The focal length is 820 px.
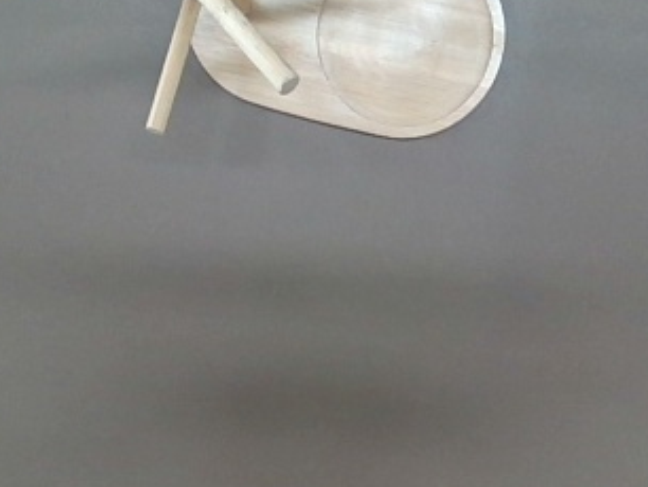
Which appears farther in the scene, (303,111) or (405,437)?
(405,437)

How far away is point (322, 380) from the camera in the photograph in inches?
23.88

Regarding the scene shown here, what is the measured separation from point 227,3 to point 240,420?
37.1 centimetres

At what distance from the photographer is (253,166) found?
580mm

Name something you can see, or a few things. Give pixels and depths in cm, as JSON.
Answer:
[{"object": "mug tree", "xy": [299, 7], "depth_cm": 55.2}]

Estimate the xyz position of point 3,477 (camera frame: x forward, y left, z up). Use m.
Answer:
(0.628, 0.246, -0.180)

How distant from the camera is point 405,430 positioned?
0.61m

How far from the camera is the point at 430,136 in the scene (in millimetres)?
573

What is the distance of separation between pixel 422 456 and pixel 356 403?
0.07 meters

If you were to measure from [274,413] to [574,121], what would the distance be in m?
0.30

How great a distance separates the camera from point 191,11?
43.6 centimetres

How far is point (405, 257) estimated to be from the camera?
23.17 inches

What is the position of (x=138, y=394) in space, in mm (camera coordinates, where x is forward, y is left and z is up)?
(613, 138, -114)

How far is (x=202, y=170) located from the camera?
1.910ft

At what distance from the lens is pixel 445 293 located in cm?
59.2

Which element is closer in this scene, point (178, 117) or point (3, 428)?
point (178, 117)

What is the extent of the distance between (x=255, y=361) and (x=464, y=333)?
15.5 cm
